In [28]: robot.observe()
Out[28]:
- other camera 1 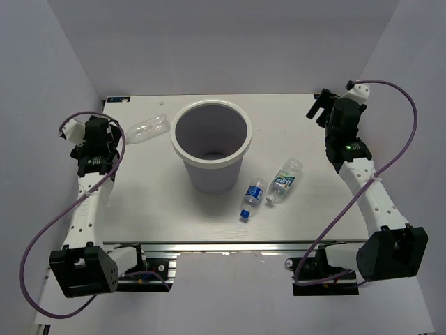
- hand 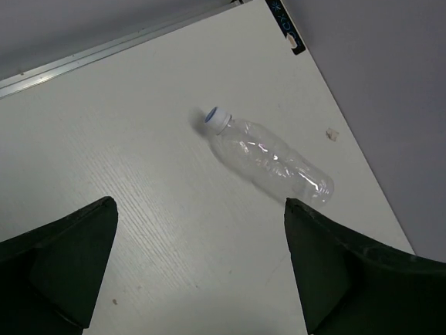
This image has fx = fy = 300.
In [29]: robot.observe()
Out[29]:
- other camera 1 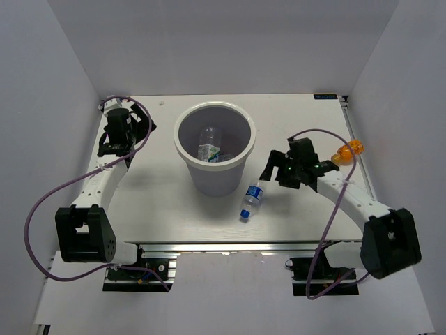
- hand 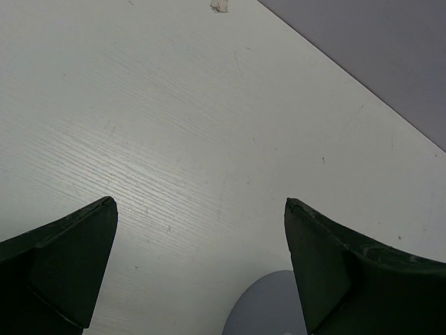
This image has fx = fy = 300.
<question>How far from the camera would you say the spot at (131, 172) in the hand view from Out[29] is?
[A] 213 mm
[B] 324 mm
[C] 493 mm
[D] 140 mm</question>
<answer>B</answer>
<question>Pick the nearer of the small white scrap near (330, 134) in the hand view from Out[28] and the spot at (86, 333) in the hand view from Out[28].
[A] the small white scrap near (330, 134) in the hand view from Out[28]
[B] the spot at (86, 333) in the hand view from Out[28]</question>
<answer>B</answer>
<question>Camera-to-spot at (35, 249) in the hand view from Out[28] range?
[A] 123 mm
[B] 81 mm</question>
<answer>B</answer>
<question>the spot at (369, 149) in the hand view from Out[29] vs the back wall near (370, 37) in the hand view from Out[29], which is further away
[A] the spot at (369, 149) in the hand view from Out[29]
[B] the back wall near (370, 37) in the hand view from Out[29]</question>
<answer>A</answer>
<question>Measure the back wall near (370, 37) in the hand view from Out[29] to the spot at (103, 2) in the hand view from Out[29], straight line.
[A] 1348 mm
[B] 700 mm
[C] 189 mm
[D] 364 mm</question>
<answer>D</answer>
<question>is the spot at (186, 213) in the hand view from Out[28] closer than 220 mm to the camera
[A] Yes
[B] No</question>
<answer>B</answer>
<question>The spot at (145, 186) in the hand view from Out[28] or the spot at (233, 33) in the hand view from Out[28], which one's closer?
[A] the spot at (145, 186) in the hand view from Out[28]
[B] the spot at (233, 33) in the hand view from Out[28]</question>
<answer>A</answer>
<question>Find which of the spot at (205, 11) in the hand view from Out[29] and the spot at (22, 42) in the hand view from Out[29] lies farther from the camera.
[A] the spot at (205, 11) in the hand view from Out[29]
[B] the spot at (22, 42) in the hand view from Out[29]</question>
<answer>A</answer>
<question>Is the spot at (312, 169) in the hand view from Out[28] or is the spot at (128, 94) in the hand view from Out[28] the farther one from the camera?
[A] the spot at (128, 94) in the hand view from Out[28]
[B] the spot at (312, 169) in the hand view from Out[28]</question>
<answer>B</answer>
